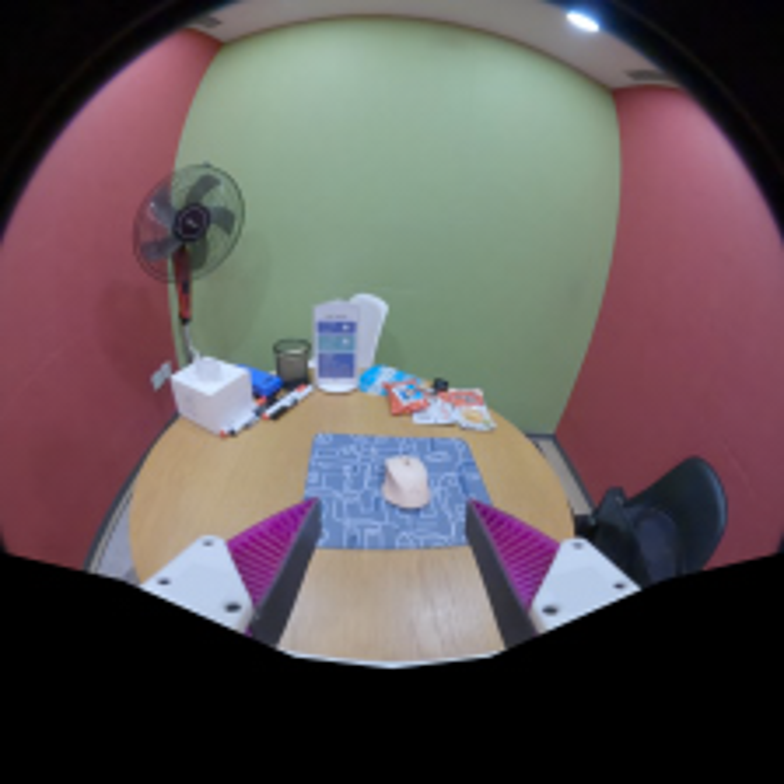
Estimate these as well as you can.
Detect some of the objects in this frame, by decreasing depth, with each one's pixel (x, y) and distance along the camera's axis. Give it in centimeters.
blue snack packet: [376, 379], 78.7 cm
red snack packet: [470, 397], 75.1 cm
black electric fan: [187, 225], 71.9 cm
red snack packet: [404, 397], 68.4 cm
white sign stand: [337, 327], 65.5 cm
blue box: [264, 383], 64.0 cm
blue patterned mouse pad: [344, 470], 50.0 cm
white tissue box: [208, 393], 48.1 cm
beige computer mouse: [404, 481], 44.4 cm

